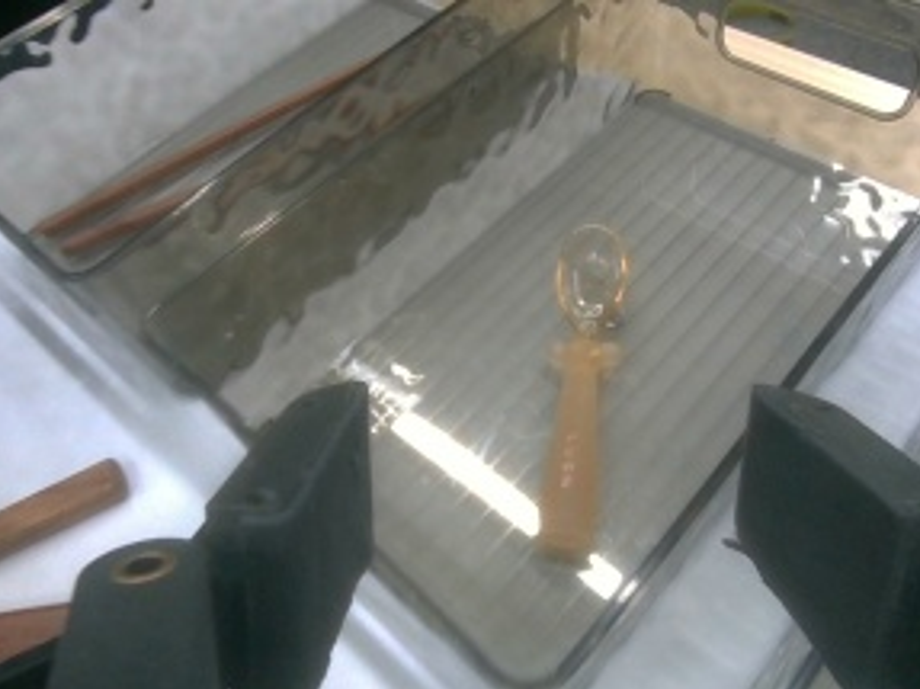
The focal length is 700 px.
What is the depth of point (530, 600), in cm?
22.2
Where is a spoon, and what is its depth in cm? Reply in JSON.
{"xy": [594, 261], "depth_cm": 28.1}
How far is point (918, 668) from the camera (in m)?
0.07
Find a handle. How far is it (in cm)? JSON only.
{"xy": [565, 536], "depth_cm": 23.0}
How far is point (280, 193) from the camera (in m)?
0.24
